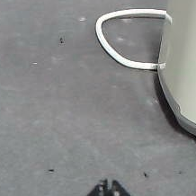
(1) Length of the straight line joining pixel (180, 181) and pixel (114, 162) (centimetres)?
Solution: 5.5 centimetres
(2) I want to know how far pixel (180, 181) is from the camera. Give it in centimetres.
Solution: 31.6 centimetres
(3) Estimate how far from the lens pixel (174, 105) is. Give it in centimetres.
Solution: 36.3 centimetres
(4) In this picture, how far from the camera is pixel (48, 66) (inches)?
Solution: 18.4 inches
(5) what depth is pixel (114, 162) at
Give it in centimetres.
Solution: 33.2 centimetres
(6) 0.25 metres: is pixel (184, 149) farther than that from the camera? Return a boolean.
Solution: true
